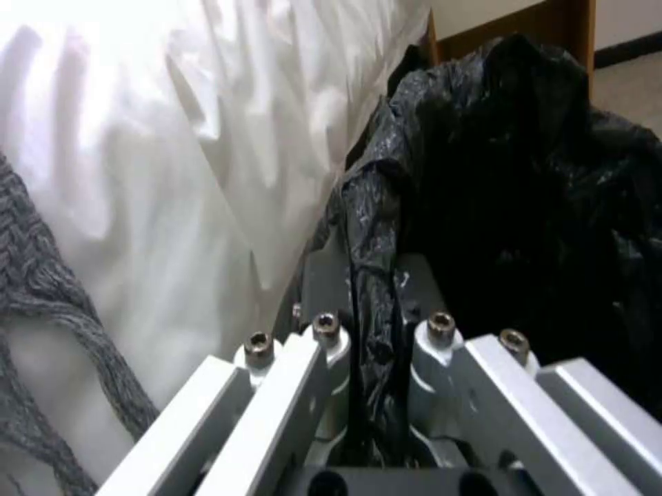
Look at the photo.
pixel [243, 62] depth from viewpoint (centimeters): 27.6
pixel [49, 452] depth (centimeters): 14.2
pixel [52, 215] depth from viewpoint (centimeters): 15.5
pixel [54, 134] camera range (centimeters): 16.2
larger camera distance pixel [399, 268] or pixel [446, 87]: pixel [446, 87]
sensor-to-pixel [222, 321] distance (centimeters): 21.5
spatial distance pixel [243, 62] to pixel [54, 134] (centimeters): 14.9
